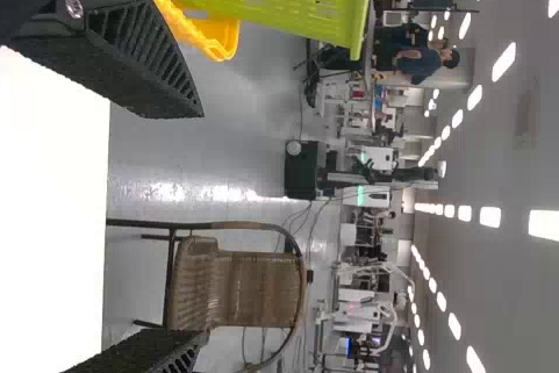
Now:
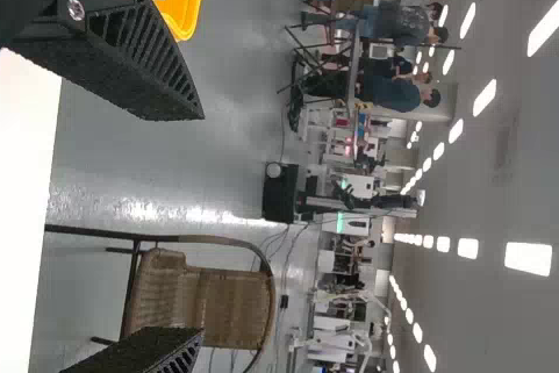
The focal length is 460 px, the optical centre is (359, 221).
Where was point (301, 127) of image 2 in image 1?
[318, 102]
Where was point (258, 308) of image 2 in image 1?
[289, 288]
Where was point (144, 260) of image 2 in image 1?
[181, 248]
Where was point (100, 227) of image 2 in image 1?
[135, 216]
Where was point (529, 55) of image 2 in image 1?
[549, 16]
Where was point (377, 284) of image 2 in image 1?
[399, 254]
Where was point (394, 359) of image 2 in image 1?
[419, 328]
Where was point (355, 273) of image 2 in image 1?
[377, 245]
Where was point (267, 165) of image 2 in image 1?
[287, 143]
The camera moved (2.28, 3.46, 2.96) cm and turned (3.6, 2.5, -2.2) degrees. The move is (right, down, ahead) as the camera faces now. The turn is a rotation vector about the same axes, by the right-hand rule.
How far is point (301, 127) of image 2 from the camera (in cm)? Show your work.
Same point in image 1: (318, 102)
Lens distortion: small
Corrected for the turn = (318, 102) rotated by (-3.6, -2.5, 2.2) degrees = (302, 130)
Shift in y = 130 - 127 = 3 px, too small to triangulate
Depth ≈ 606.5 cm
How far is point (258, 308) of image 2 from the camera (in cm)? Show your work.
Same point in image 1: (289, 288)
Lens distortion: small
Corrected for the turn = (289, 288) rotated by (-3.6, -2.5, 2.2) degrees = (264, 315)
Shift in y = 315 - 308 = 7 px, too small to triangulate
Depth ≈ 187.4 cm
